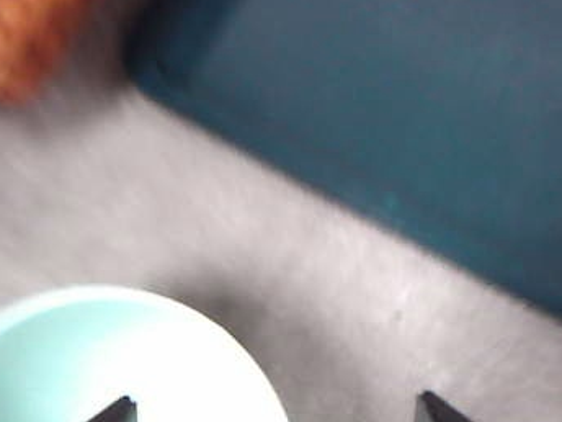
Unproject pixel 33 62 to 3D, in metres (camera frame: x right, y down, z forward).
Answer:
(-0.095, -0.057, 0.285)

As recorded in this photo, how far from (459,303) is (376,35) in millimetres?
108

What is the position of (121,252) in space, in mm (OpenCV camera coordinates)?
(-60, 16, 278)

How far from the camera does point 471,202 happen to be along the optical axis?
261mm

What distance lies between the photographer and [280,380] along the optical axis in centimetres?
25.5

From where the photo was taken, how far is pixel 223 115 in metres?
0.284

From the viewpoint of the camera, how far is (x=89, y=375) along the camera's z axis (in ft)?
0.827

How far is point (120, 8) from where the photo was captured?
0.311m

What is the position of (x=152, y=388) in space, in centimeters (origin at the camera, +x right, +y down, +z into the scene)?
(-4.6, 6.3, 26.0)

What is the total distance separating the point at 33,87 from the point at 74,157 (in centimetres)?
3.4

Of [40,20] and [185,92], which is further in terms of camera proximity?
[185,92]

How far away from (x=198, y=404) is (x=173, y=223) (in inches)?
2.70

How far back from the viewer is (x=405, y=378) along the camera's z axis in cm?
24.9

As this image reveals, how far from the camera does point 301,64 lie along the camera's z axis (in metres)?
0.288

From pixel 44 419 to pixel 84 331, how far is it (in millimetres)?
39

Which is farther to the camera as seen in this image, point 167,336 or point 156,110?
point 156,110

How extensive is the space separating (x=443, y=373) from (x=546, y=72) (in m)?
0.116

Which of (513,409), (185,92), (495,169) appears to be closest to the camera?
(513,409)

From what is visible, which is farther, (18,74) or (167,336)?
(18,74)

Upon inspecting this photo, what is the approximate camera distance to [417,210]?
10.32 inches

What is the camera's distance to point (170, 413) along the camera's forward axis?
0.256 metres

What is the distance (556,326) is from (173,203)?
144 mm

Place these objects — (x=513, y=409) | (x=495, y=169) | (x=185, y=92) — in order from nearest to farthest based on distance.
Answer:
(x=513, y=409)
(x=495, y=169)
(x=185, y=92)
